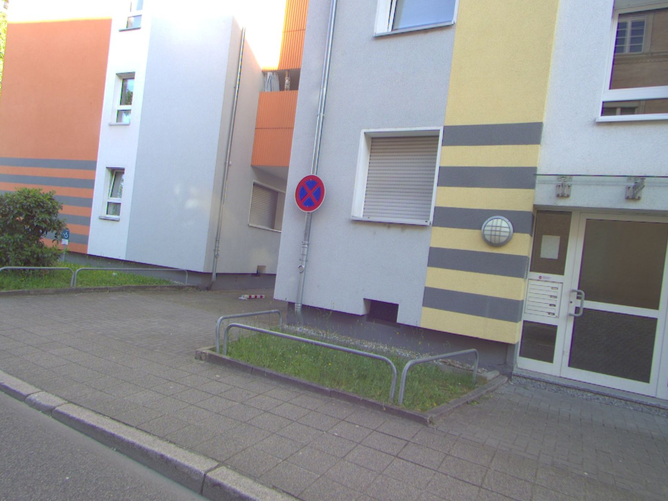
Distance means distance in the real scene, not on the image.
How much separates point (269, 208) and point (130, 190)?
173 inches

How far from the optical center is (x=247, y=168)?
13081 mm

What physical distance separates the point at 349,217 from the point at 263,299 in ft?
18.8

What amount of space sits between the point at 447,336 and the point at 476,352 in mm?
437

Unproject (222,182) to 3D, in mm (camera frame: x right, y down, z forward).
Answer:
(-3068, -1783, 12016)

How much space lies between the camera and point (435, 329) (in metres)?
6.25

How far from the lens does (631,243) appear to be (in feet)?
23.2

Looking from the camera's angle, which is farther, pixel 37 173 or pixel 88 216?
pixel 37 173

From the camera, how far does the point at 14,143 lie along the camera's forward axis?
594 inches

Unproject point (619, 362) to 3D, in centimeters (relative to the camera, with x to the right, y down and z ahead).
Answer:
(354, 134, 562)

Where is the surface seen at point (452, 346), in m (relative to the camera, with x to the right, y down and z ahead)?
(1.66, 1.30, 6.25)

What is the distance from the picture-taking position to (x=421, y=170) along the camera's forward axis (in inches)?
269

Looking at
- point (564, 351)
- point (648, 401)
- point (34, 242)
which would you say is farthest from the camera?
point (34, 242)

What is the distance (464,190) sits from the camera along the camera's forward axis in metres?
6.23

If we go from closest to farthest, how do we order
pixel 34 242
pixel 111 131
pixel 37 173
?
pixel 34 242 < pixel 111 131 < pixel 37 173

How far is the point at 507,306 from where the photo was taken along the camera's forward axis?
5858 millimetres

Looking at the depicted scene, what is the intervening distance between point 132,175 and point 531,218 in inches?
441

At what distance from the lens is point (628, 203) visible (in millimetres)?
5417

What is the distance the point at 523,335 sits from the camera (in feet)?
20.3

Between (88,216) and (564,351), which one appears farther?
(88,216)

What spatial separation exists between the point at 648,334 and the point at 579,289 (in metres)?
0.88

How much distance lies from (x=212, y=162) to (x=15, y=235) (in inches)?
191

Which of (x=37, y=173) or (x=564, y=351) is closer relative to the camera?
(x=564, y=351)
